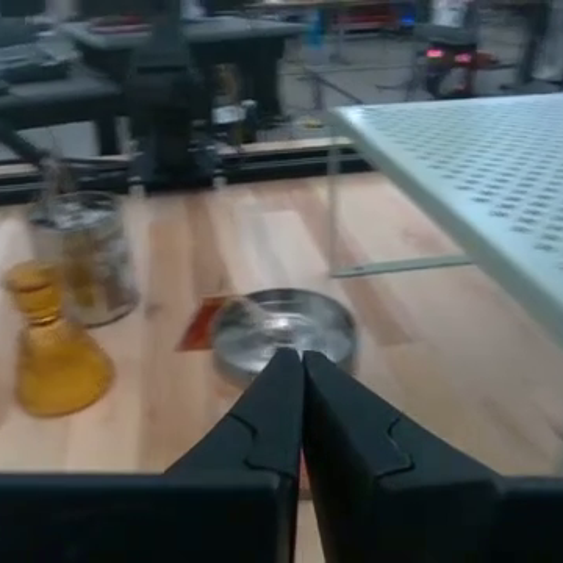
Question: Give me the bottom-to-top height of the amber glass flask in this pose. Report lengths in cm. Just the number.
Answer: 8.9

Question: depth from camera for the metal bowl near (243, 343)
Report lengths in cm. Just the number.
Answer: 25.1

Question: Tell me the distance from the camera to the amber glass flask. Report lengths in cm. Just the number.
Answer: 33.4

